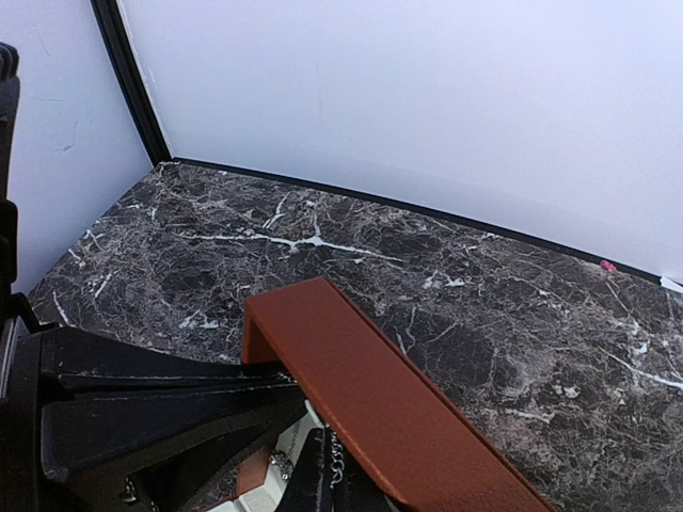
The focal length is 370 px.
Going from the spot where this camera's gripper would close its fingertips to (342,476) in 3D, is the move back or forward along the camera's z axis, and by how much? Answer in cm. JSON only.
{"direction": "back", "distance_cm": 2.5}

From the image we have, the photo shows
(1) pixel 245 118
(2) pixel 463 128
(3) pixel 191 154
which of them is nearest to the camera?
(2) pixel 463 128

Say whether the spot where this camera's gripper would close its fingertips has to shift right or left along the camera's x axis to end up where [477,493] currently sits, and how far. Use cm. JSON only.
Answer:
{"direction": "right", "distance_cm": 3.0}

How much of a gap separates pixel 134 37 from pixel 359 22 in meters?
0.383

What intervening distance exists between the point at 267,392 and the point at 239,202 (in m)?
0.405

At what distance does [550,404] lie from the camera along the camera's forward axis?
0.842 feet

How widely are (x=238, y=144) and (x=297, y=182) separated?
127 millimetres

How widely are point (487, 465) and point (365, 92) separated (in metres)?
0.392

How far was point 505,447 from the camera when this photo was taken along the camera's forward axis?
0.791 ft

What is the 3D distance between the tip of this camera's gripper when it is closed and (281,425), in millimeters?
22

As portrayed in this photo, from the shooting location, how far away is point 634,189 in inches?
11.79

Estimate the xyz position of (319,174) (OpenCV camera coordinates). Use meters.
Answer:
(-0.017, -0.115, 0.502)

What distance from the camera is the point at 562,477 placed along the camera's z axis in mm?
213

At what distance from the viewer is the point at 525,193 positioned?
37.7 centimetres

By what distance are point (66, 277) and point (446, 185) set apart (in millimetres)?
519

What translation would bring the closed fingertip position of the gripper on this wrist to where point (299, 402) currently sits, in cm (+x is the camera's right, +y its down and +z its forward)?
(-1.0, -0.6, 1.5)

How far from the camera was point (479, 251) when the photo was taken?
38.0cm

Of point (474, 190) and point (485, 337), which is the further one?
point (474, 190)

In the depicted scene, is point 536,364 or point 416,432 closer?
point 416,432

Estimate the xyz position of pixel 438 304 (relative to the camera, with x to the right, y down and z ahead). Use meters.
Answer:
(0.103, 0.046, 0.341)

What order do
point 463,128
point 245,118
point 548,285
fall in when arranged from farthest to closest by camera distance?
point 245,118 > point 463,128 > point 548,285

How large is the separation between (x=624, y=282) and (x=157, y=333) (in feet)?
1.708

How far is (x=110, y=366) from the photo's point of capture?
8.3cm

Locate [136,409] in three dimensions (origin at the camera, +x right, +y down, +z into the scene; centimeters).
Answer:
(-4.8, 3.8, 7.6)

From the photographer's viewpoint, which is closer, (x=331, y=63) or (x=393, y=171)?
(x=331, y=63)

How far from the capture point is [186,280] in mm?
393

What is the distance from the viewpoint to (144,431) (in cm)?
7.2
